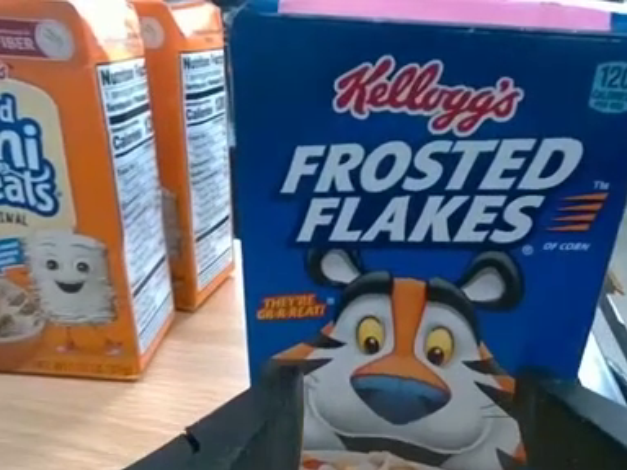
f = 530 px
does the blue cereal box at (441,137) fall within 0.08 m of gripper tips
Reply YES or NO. YES
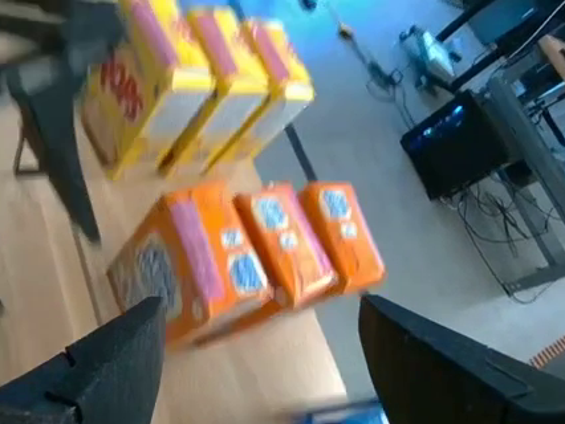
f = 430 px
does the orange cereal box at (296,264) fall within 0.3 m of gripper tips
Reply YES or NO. YES
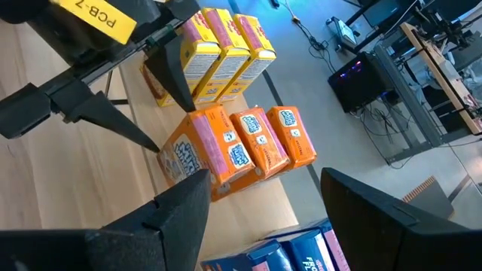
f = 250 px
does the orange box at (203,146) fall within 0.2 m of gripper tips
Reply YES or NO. YES
